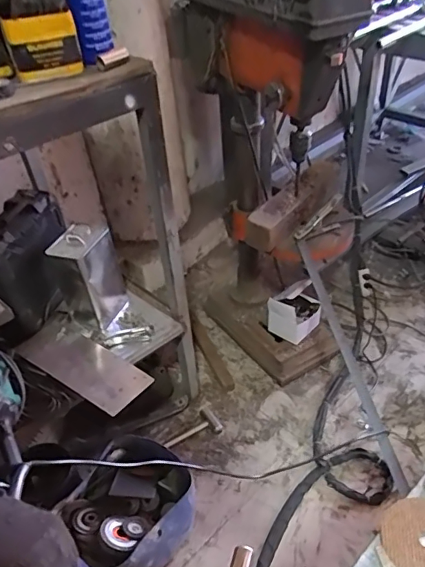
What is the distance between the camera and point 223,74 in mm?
1488

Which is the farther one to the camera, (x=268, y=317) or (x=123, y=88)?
(x=268, y=317)

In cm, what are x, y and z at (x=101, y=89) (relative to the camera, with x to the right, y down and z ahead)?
(-20.1, -34.5, 99.7)

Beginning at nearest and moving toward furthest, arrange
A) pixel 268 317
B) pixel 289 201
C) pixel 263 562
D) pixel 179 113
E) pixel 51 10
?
pixel 51 10 → pixel 263 562 → pixel 289 201 → pixel 268 317 → pixel 179 113

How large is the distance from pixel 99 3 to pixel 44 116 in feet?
0.752

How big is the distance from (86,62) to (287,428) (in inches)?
45.04

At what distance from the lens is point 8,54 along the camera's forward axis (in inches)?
38.19

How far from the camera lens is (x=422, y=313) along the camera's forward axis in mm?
1996

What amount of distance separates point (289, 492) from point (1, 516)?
3.801 feet

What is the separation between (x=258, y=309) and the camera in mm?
1820

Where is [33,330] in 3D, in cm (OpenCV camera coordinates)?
(-49.5, 14.1, 137.7)

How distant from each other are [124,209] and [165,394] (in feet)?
3.087

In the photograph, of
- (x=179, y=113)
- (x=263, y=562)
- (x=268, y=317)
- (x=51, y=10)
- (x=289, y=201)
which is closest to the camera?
(x=51, y=10)

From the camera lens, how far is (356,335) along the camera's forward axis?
193.5 centimetres

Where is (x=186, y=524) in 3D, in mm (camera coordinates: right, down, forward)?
(-70, 640, 1191)

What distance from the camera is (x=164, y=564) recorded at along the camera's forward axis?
1170 mm

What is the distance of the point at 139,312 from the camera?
56.40 inches

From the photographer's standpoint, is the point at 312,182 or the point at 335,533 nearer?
the point at 335,533

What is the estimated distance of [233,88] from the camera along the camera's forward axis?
1.473m

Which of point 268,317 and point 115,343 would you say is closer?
point 115,343

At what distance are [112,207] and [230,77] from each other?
973mm

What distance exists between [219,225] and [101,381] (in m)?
1.427

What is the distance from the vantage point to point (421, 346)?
183.4 centimetres
